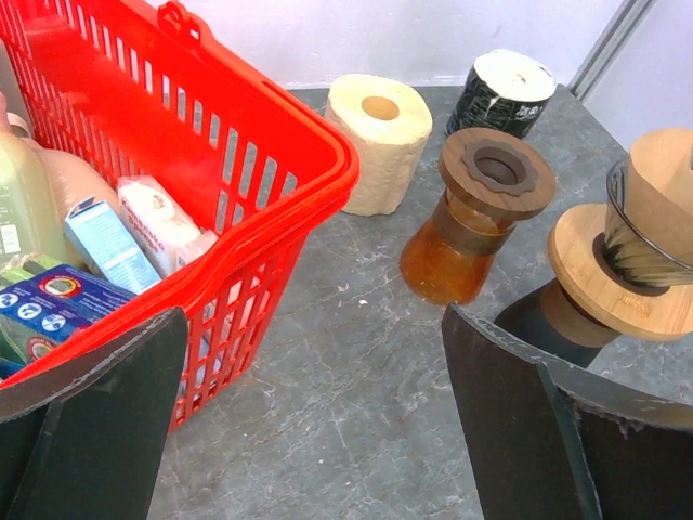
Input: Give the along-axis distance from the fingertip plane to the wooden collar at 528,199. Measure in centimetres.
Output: 20 centimetres.
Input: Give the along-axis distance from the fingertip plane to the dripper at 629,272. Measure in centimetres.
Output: 12 centimetres.
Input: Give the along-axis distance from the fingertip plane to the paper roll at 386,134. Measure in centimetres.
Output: 30 centimetres.
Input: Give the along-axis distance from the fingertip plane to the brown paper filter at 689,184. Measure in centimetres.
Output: 13 centimetres.
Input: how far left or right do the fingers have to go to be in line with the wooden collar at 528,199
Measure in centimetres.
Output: Close to 17 centimetres to the right.
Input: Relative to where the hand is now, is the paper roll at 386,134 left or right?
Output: Hmm, right.
